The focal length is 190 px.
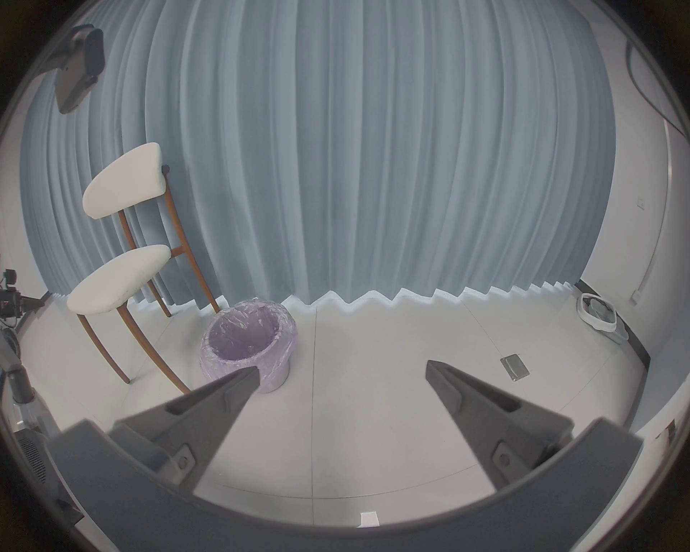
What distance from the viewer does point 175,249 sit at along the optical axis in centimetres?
55.6

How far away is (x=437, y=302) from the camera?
32.79 inches

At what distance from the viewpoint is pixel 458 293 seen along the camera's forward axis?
0.876 m

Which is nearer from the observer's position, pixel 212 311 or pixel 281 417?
pixel 281 417

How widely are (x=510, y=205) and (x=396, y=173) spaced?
1.801 ft

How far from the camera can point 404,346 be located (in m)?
0.649

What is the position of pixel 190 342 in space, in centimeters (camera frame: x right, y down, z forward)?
(-69.0, 29.9, 66.1)

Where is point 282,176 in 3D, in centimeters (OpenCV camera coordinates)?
(-21.6, -34.5, 58.8)

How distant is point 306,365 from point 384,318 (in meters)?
0.373

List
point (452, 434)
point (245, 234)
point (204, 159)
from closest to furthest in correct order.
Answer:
point (452, 434) < point (204, 159) < point (245, 234)

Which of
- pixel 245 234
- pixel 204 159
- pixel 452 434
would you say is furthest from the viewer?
pixel 245 234

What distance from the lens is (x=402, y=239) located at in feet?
2.379

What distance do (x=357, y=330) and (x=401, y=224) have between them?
1.497ft

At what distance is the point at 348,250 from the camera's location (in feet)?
2.437

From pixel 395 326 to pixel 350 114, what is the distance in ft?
2.537

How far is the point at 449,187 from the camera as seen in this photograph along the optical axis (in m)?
0.606

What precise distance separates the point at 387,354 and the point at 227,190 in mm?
864

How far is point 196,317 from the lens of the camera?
78.4cm

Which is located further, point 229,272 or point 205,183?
point 229,272

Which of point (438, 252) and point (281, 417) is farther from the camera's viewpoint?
point (438, 252)

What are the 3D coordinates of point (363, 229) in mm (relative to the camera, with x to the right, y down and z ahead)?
(73, -173, 684)

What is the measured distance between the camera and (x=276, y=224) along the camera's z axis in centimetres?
69.7

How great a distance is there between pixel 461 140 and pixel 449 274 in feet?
1.919
